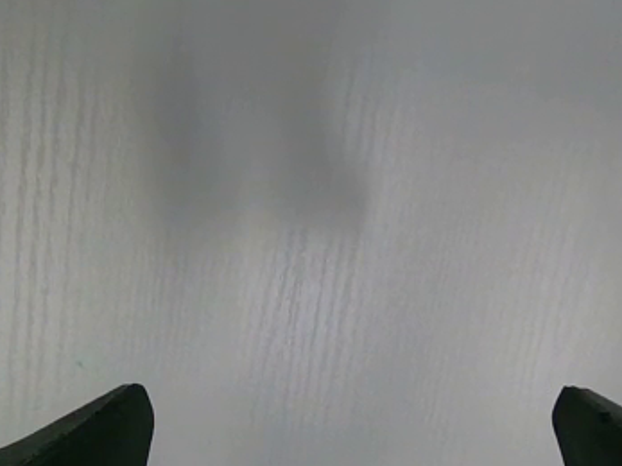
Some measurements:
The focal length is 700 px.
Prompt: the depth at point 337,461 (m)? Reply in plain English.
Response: The camera sees point 337,461 at a depth of 0.265 metres.

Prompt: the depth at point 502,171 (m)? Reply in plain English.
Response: The camera sees point 502,171 at a depth of 0.244 metres.

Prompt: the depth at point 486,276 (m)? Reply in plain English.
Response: The camera sees point 486,276 at a depth of 0.254 metres.

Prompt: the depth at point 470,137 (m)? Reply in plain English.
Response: The camera sees point 470,137 at a depth of 0.239 metres.

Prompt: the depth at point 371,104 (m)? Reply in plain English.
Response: The camera sees point 371,104 at a depth of 0.231 metres.

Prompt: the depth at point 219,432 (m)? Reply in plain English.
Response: The camera sees point 219,432 at a depth of 0.253 metres.

